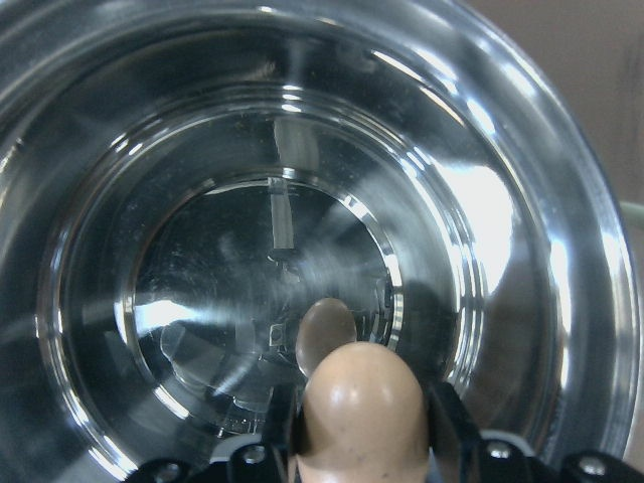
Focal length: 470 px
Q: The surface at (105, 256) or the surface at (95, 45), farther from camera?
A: Given the surface at (105, 256) and the surface at (95, 45), the farther one from the lens is the surface at (105, 256).
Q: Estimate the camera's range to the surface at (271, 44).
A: From the viewpoint of this photo, the surface at (271, 44) is 17.8 cm away.
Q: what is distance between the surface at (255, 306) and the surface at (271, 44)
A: The distance of the surface at (255, 306) from the surface at (271, 44) is about 12.2 cm.
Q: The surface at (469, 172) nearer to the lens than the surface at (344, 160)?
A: Yes
